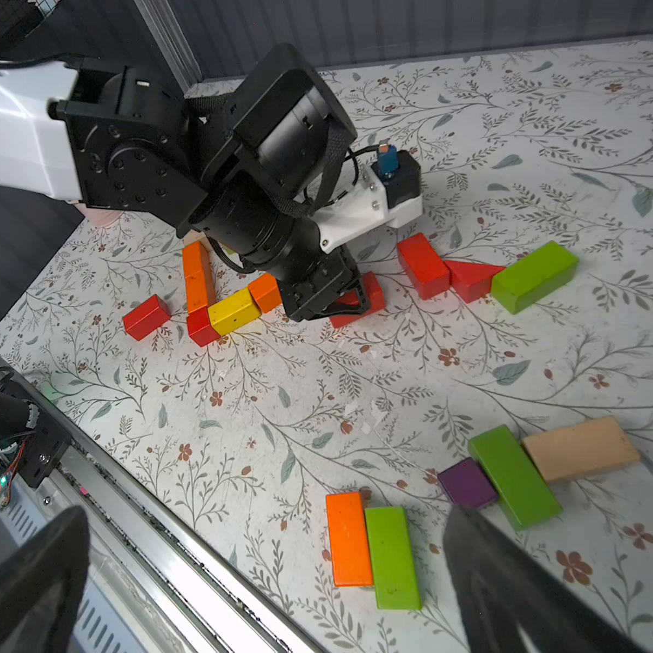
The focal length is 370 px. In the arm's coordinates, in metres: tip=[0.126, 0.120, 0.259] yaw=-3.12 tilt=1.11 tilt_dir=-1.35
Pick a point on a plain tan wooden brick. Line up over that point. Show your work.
Plain tan wooden brick: at (580, 449)
Going straight down, the gripper lands at: (387, 571)
Error right in the image ~ 0.143 m
Error up in the image ~ 0.066 m
Image right, in the arm's axes = (cos(yaw), sin(yaw)) = (cos(-3.12), sin(-3.12)) = (-1.000, -0.022)
Image up, in the arm's axes = (-sin(yaw), cos(yaw)) = (0.022, -1.000)
Move = error right * image right + error up * image up = 0.143 * (-1.000, -0.022) + 0.066 * (0.022, -1.000) = (-0.142, -0.069) m
Goal = tip + move = (0.126, 0.120) + (-0.142, -0.069) = (-0.016, 0.051) m
Distance to move = sqrt((-0.142)**2 + (-0.069)**2) = 0.158 m
Already lined up (within 0.02 m)? 0.158 >= 0.02, so no
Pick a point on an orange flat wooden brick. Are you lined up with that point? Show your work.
Orange flat wooden brick: at (349, 537)
Going straight down, the gripper lands at: (387, 571)
Error right in the image ~ -0.026 m
Error up in the image ~ 0.021 m
Image right, in the arm's axes = (cos(yaw), sin(yaw)) = (cos(-3.12), sin(-3.12)) = (-1.000, -0.022)
Image up, in the arm's axes = (-sin(yaw), cos(yaw)) = (0.022, -1.000)
Move = error right * image right + error up * image up = -0.026 * (-1.000, -0.022) + 0.021 * (0.022, -1.000) = (0.026, -0.020) m
Goal = tip + move = (0.126, 0.120) + (0.026, -0.020) = (0.152, 0.100) m
Distance to move = sqrt(0.026**2 + (-0.020)**2) = 0.033 m
Lined up (within 0.02 m)? 0.033 >= 0.02, so no
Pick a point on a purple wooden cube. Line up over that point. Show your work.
Purple wooden cube: at (467, 483)
Going straight down, the gripper lands at: (387, 571)
Error right in the image ~ 0.067 m
Error up in the image ~ 0.052 m
Image right, in the arm's axes = (cos(yaw), sin(yaw)) = (cos(-3.12), sin(-3.12)) = (-1.000, -0.022)
Image up, in the arm's axes = (-sin(yaw), cos(yaw)) = (0.022, -1.000)
Move = error right * image right + error up * image up = 0.067 * (-1.000, -0.022) + 0.052 * (0.022, -1.000) = (-0.066, -0.053) m
Goal = tip + move = (0.126, 0.120) + (-0.066, -0.053) = (0.060, 0.067) m
Distance to move = sqrt((-0.066)**2 + (-0.053)**2) = 0.085 m
Already lined up (within 0.02 m)? 0.085 >= 0.02, so no
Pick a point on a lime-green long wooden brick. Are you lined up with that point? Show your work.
Lime-green long wooden brick: at (534, 276)
Going straight down, the gripper lands at: (387, 571)
Error right in the image ~ 0.162 m
Error up in the image ~ 0.206 m
Image right, in the arm's axes = (cos(yaw), sin(yaw)) = (cos(-3.12), sin(-3.12)) = (-1.000, -0.022)
Image up, in the arm's axes = (-sin(yaw), cos(yaw)) = (0.022, -1.000)
Move = error right * image right + error up * image up = 0.162 * (-1.000, -0.022) + 0.206 * (0.022, -1.000) = (-0.157, -0.210) m
Goal = tip + move = (0.126, 0.120) + (-0.157, -0.210) = (-0.031, -0.090) m
Distance to move = sqrt((-0.157)**2 + (-0.210)**2) = 0.262 m
Lined up (within 0.02 m)? 0.262 >= 0.02, so no
